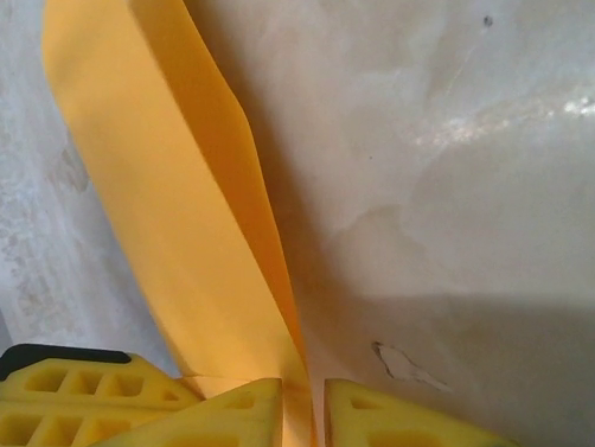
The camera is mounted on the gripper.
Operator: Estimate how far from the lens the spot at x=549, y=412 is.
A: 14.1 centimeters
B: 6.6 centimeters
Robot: B
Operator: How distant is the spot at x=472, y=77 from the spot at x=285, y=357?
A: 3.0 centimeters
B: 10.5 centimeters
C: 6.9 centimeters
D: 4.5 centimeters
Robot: C
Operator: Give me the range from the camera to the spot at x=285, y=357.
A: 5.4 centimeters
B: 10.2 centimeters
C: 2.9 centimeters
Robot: B
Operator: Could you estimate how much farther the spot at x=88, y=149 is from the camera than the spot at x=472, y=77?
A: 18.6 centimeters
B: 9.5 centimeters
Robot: B
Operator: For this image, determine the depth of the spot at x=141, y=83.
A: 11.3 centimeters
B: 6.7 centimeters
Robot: A
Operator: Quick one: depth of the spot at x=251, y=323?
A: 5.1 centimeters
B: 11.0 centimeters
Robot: B
